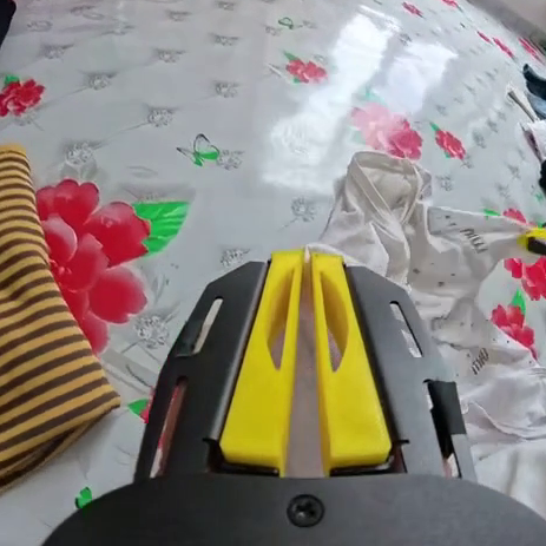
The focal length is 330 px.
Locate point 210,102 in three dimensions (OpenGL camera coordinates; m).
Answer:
(-0.088, 0.226, -0.406)

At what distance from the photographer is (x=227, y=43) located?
460 millimetres

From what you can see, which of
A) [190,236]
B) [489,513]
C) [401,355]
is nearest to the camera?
[489,513]

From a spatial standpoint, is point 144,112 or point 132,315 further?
point 144,112

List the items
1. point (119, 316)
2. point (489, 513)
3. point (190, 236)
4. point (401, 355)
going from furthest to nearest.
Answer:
point (190, 236) → point (119, 316) → point (401, 355) → point (489, 513)

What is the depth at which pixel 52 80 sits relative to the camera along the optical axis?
35.1 cm

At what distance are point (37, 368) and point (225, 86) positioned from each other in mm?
409

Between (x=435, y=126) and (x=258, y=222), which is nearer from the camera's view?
(x=258, y=222)

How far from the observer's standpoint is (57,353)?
0.222 m

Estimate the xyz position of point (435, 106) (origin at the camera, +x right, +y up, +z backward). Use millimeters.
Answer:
(322, 334, -562)

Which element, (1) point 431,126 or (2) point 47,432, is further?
(1) point 431,126

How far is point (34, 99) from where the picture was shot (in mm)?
335

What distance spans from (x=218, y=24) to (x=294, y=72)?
169 millimetres

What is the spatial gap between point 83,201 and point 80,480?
267 mm

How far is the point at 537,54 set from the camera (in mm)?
1145

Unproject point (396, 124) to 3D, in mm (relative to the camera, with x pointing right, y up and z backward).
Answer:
(206, 251, -499)

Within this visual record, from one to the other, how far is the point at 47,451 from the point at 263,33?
2.145 feet

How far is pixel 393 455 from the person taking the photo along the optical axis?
6.2cm

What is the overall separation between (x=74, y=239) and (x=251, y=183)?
203 mm

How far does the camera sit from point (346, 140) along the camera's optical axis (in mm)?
448

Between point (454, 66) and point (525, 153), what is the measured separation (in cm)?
29.7

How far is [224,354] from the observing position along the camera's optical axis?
3.26 inches

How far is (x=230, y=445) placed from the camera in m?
0.065
